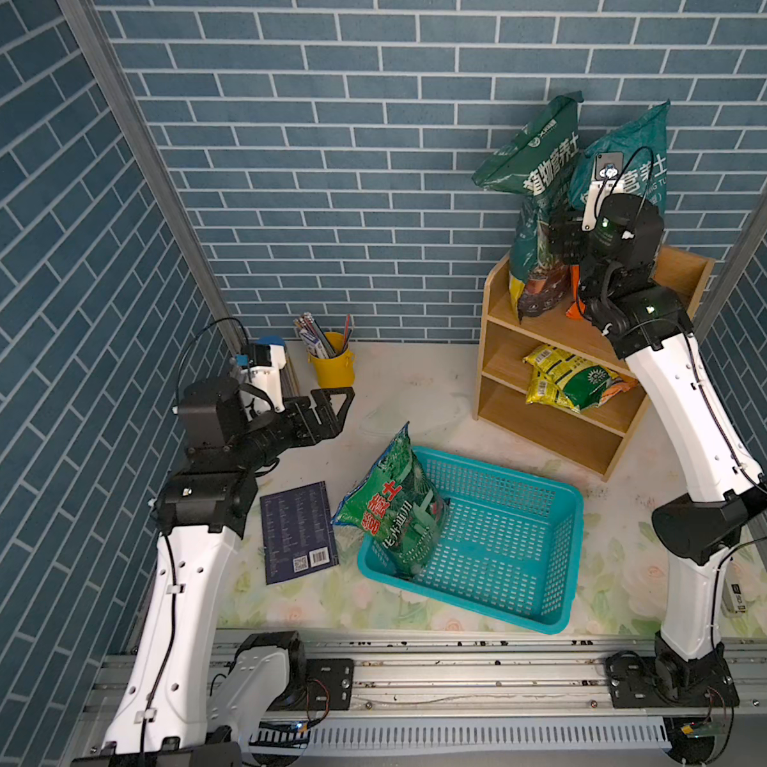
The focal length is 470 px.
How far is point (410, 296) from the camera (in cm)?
114.5
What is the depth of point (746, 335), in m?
1.044
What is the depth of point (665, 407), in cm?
52.1
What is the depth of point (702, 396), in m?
0.502
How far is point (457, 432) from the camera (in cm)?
106.6
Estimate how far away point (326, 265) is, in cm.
107.3
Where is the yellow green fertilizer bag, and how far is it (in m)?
(557, 377), 0.886 m
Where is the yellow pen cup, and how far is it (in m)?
(333, 373), 1.110 m
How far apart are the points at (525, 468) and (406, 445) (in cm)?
32.4
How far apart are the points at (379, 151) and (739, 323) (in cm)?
86.7
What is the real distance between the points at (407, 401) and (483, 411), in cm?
18.7
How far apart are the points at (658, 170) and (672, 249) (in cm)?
17.0
